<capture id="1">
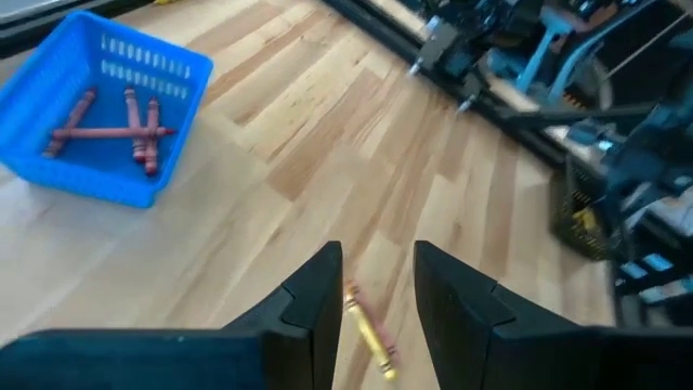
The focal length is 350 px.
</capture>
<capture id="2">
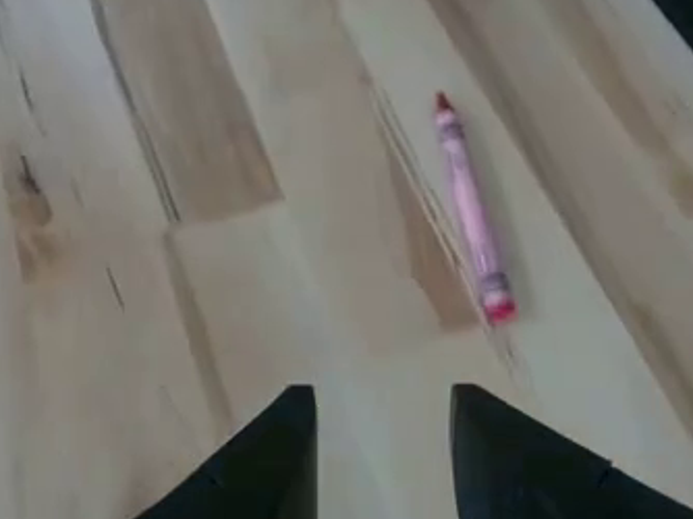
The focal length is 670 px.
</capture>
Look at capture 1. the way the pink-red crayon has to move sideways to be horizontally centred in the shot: right.
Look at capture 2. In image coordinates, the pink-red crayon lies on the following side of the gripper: right.
